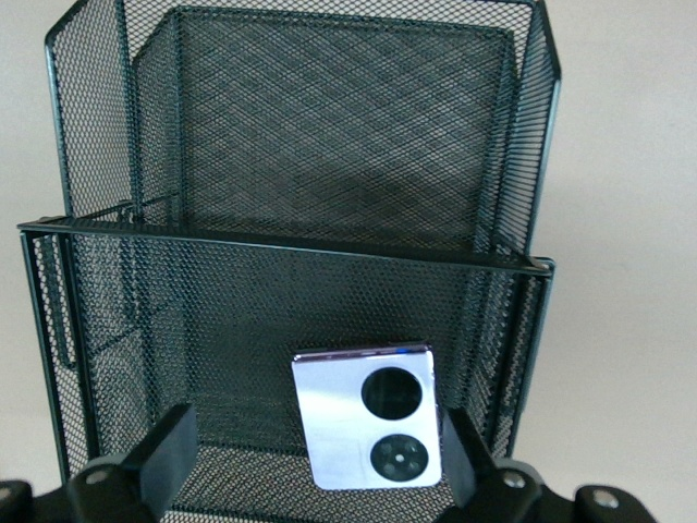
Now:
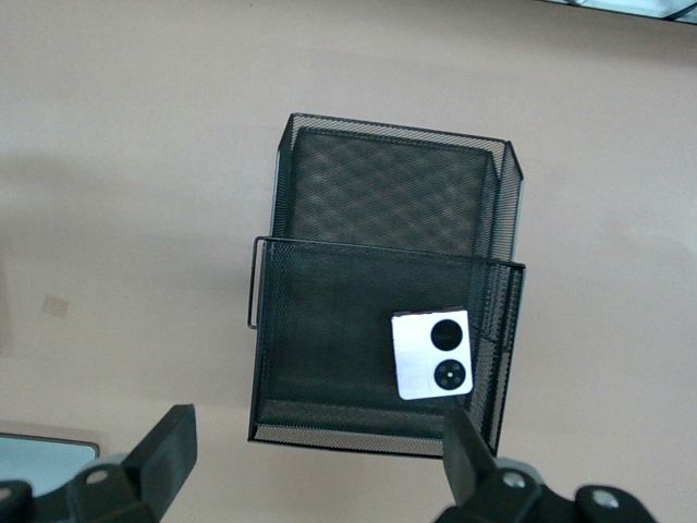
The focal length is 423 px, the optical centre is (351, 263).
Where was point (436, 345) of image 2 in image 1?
[373, 411]
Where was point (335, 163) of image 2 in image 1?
[240, 70]
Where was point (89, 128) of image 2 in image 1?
out of view
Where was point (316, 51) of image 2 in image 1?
out of view
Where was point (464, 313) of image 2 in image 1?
[425, 356]
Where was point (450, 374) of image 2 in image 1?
[400, 457]
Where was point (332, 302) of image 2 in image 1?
[256, 292]
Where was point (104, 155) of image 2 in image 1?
out of view
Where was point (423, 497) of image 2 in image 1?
out of view
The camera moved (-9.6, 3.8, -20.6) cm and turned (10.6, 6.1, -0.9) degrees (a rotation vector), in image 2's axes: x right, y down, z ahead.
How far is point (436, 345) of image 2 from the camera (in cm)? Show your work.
In image 1: (373, 411)
Lens distortion: small
Without the rotation = (373, 411) rotated by (-10.6, -6.1, 0.9) degrees = (325, 506)
Parallax in y = 506 − 345 = 161 px
Pixels from centre = 506 − 263 = 243 px
Depth = (focal length × move down − pixels from centre × move ahead) / parallax = (423 × 3.8 − 243 × (-20.6)) / 161 = (1607.4 − (-5005.8)) / 161 = 6613.2 / 161 = 41.1 cm
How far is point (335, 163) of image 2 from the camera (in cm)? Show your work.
In image 1: (240, 70)
Lens distortion: small
Without the rotation = (240, 70) rotated by (-10.6, -6.1, 0.9) degrees = (202, 152)
Parallax in x = 202 − 335 = -133 px
Pixels from centre = 202 − 351 = -149 px
Depth = (focal length × move right − pixels from centre × move ahead) / parallax = (423 × (-9.6) − (-149) × (-20.6)) / (-133) = (-4060.8 − 3069.4) / (-133) = -7130.2 / (-133) = 53.6 cm
